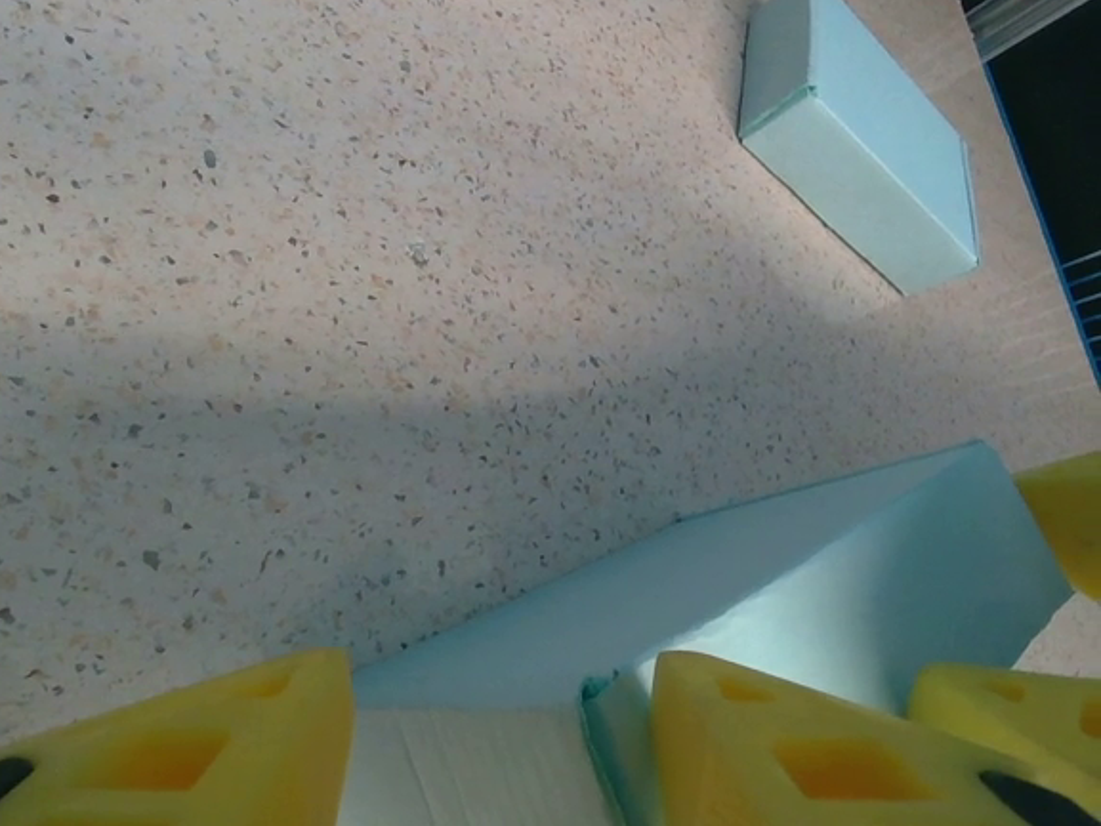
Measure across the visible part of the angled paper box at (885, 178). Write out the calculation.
Actual size ~ 17.9 cm
Opposite edges: (751, 23), (966, 271)
Size in pixels = sqrt((966 - 751)**2 + (271 - 23)**2) = 328 px
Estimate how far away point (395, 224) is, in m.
0.23
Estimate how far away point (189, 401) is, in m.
0.17
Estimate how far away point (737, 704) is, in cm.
7.4
